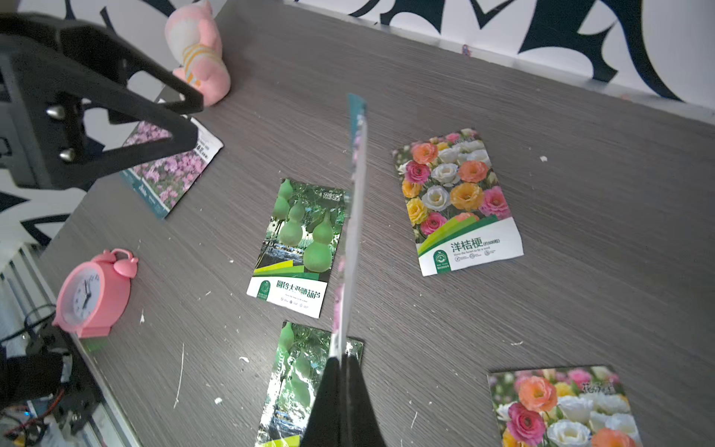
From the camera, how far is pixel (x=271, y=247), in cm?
roughly 38.1 cm
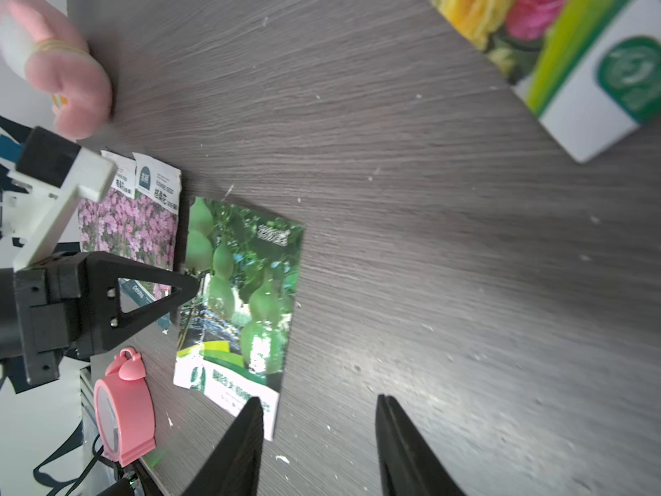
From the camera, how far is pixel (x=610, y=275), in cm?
roughly 10.6 cm
